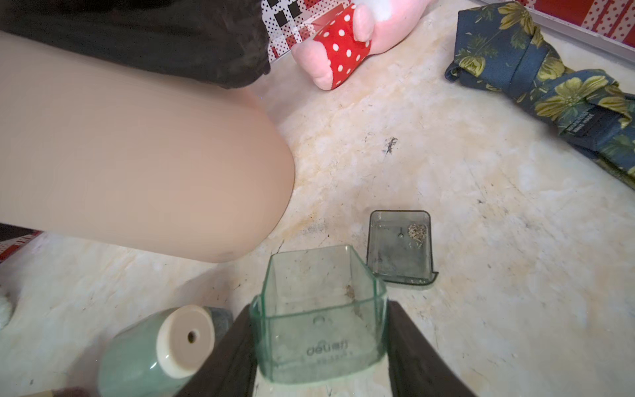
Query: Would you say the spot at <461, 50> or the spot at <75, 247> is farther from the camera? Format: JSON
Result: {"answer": "spot at <75, 247>"}
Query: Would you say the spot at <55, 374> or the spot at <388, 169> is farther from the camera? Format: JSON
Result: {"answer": "spot at <55, 374>"}
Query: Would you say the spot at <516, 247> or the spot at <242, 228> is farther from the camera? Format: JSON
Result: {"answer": "spot at <242, 228>"}
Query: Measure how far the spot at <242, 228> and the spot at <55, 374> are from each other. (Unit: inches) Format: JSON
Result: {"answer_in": 14.1}
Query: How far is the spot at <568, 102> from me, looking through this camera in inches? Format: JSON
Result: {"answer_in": 7.2}
